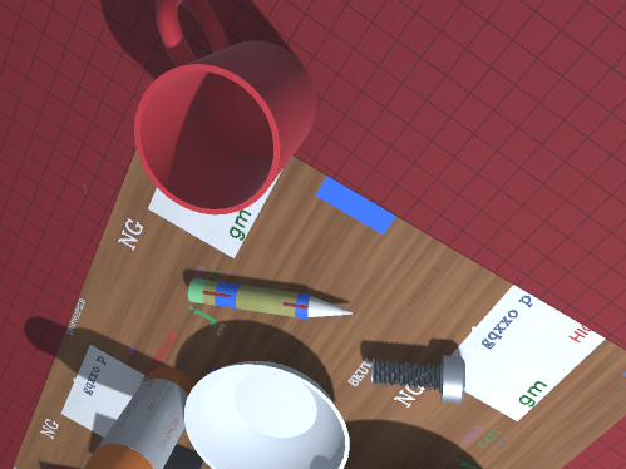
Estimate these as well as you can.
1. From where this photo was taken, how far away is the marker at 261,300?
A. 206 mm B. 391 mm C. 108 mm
B
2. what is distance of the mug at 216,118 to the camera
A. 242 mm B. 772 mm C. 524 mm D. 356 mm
D
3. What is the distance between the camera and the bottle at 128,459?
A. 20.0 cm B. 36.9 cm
B
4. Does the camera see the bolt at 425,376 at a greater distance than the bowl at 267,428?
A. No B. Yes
A
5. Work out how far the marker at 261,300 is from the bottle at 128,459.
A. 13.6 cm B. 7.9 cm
A
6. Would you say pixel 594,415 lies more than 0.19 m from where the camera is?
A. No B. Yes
B
